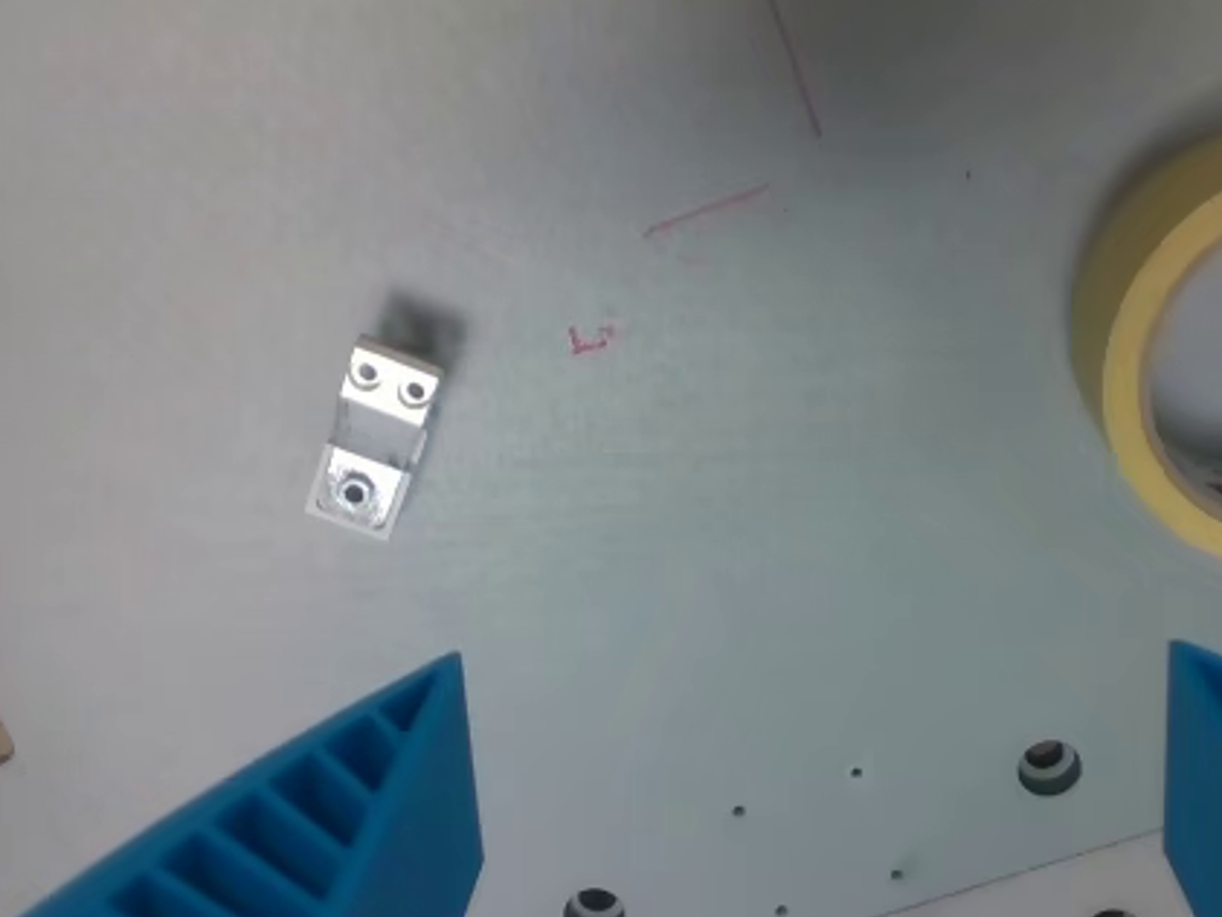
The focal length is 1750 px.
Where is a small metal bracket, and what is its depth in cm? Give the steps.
Location: (390, 387)
Edge pixels: (335, 427), (421, 453)
Span in pixels = √((421 - 335)² + (453 - 427)²) = 90 px
Actual span ≈ 2.2 cm
Depth = focal length · actual span / span in pixels = 1750 · 2.2 / 90 = 42.8 cm
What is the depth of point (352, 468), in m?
0.443
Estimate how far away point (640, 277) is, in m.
0.444
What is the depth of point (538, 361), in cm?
45.1
